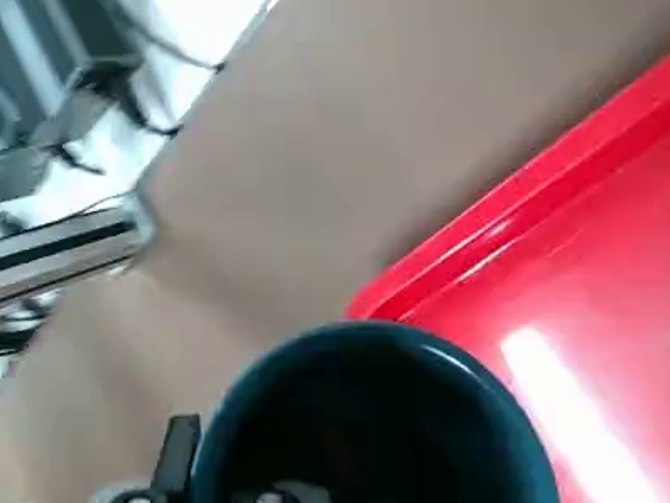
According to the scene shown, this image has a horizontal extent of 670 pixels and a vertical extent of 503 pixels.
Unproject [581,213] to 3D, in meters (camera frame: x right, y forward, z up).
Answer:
(0.117, 0.328, 0.019)

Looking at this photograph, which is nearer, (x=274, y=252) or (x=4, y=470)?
(x=274, y=252)

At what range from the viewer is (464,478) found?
16.5 cm

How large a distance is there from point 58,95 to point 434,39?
300 mm

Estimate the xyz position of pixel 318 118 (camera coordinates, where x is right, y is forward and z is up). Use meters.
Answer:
(-0.011, 0.405, 0.083)

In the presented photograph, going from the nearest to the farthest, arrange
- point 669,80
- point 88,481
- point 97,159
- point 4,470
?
point 669,80
point 97,159
point 88,481
point 4,470

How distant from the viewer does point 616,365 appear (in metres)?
0.341

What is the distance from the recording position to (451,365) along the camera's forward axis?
0.493ft

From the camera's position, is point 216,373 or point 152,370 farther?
point 152,370

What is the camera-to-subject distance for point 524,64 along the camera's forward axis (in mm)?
325

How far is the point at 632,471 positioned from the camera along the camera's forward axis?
1.155 ft

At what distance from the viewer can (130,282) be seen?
57.5cm

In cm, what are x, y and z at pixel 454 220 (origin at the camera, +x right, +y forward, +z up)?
(5.9, 33.8, 1.6)

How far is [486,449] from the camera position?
156 millimetres

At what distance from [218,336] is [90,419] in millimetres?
266

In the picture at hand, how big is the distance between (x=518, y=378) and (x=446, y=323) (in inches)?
1.91

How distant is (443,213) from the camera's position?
1.224 feet

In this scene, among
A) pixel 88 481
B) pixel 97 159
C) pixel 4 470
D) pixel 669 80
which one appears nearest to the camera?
pixel 669 80

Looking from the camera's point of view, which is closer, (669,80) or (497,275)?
(669,80)

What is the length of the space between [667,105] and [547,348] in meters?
0.141

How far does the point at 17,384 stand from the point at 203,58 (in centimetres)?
54.5

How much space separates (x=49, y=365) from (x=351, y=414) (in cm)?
63.3

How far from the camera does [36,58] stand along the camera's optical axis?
48.9 cm
